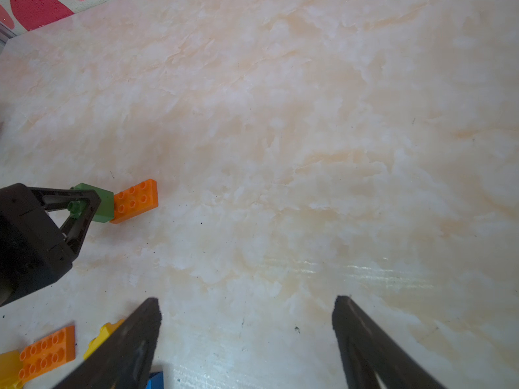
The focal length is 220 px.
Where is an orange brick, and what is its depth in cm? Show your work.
Location: (136, 199)
Opposite edges: (127, 189), (138, 214)
Size in pixels = sqrt((138 - 127)^2 + (214 - 189)^2) = 27 px
True size ≈ 3.2 cm
Distance from the camera = focal length * true size / size in pixels = 220 * 3.2 / 27 = 26.1 cm
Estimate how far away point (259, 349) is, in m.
0.181
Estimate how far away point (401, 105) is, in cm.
20.2
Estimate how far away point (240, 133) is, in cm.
25.1
